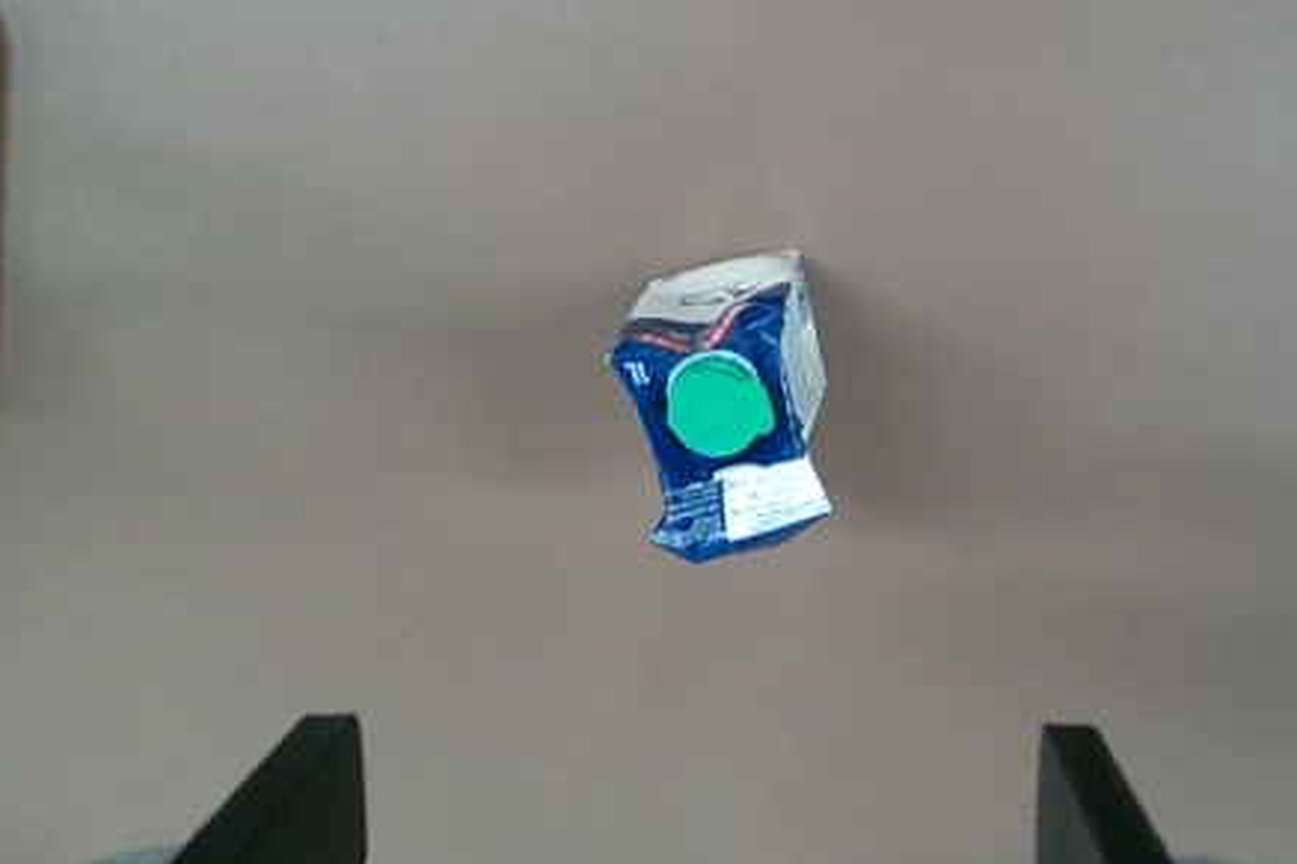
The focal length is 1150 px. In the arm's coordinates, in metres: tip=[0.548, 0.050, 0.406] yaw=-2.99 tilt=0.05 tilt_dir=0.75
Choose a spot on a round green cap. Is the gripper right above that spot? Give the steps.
Round green cap: pixel (716, 396)
Spot straight below the gripper: (775, 424)
Error right in the picture ≈ -0.018 m
Error up in the picture ≈ 0.010 m
Picture right, in the arm's axes = (cos(yaw), sin(yaw)) = (cos(-2.99), sin(-2.99)) = (-0.989, -0.151)
Picture up, in the arm's axes = (-sin(yaw), cos(yaw)) = (0.151, -0.989)
Move = error right × picture right + error up × picture up = -0.018 × (-0.989, -0.151) + 0.010 × (0.151, -0.989) = (0.019, -0.007) m
Target = tip + move = (0.548, 0.050) + (0.019, -0.007) = (0.567, 0.043) m
Distance to move = √(0.019² + (-0.007)²) = 0.02025 m
Lined up (within 0.02 m)? 0.02025 ≥ 0.02, so no
